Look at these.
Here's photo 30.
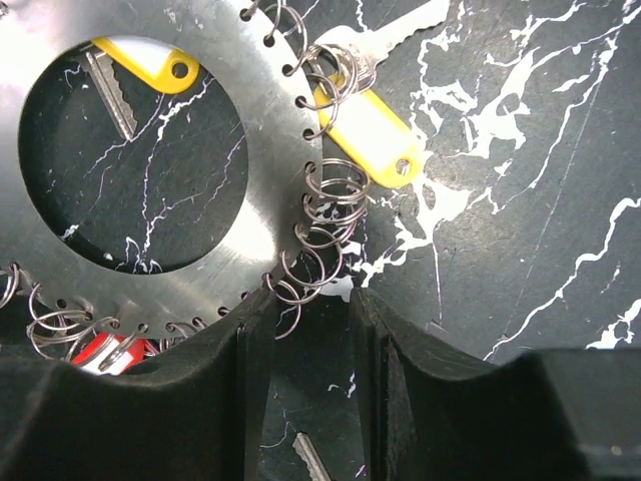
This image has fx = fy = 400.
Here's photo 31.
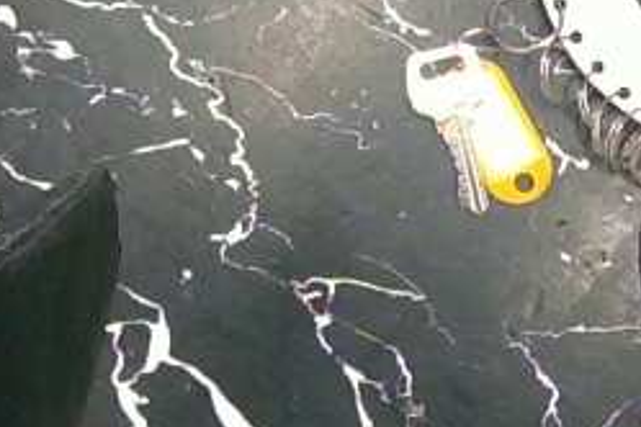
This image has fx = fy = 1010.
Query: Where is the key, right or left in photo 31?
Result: right
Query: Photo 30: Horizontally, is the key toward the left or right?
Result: left
